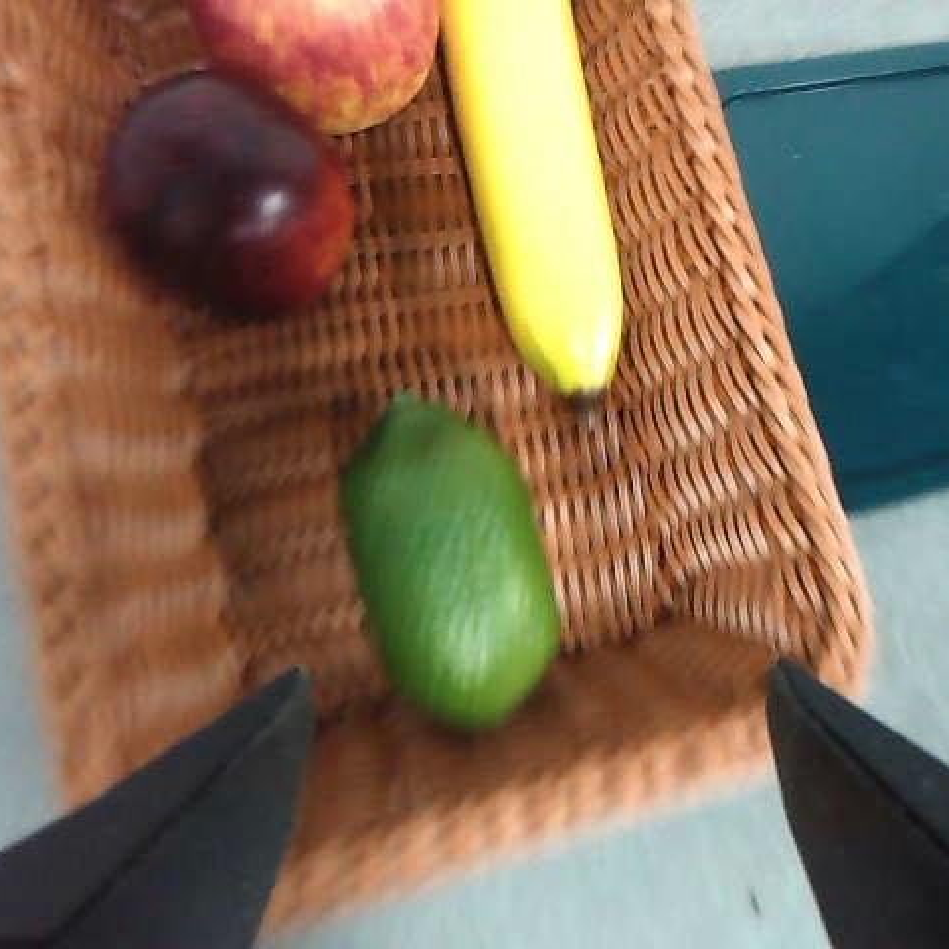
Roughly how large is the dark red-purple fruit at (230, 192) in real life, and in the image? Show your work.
Actual span ~ 5.6 cm
Edges: (170, 288), (286, 104)
Span in the image = sqrt((286 - 170)**2 + (288 - 104)**2) = 218 px
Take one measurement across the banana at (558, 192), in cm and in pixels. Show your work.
Actual span ~ 3.9 cm
Edges: (476, 208), (604, 184)
Span in the image = sqrt((604 - 476)**2 + (208 - 184)**2) = 130 px
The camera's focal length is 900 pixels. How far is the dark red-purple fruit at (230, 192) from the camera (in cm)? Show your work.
Depth = focal length * actual span / span in the image = 900 * 5.6 / 218 = 23.1 cm
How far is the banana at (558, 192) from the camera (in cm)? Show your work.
Depth = focal length * actual span / span in the image = 900 * 3.9 / 130 = 27.0 cm
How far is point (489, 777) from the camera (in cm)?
21.7
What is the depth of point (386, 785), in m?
0.222
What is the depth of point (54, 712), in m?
0.200
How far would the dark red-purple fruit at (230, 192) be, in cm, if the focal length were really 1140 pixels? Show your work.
Depth = focal length * actual span / span in the image = 1140 * 5.6 / 218 = 29.3 cm
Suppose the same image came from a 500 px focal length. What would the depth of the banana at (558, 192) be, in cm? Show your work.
Depth = focal length * actual span / span in the image = 500 * 3.9 / 130 = 15.0 cm
